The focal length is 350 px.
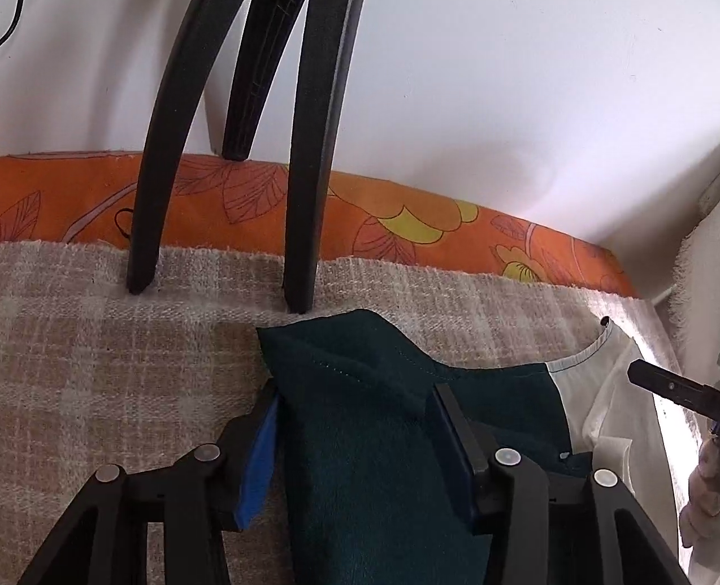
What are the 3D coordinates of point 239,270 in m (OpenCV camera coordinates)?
(-0.055, -0.010, 0.152)

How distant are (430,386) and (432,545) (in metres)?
0.07

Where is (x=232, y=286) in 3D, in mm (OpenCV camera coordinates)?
(-56, -3, 145)

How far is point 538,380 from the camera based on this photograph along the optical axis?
17.7 centimetres

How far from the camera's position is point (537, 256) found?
29.2cm

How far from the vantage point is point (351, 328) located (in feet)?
0.47

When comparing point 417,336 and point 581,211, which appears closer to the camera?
point 417,336

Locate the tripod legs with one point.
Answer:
[306,132]

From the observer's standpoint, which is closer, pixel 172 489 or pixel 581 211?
pixel 172 489

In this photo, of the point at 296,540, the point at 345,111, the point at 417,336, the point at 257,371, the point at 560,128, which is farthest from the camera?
the point at 560,128

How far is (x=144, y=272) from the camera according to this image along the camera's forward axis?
121 mm

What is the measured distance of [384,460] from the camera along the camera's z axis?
11.4 centimetres

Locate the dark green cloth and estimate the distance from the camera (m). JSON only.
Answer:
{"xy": [379, 499], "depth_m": 0.106}

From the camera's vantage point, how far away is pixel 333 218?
206 mm

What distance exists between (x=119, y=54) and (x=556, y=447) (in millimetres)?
326

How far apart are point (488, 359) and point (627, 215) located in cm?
36.3

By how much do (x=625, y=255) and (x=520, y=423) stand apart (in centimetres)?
47.0

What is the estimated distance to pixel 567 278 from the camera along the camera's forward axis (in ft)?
0.97

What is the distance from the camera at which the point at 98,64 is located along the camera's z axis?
124 mm
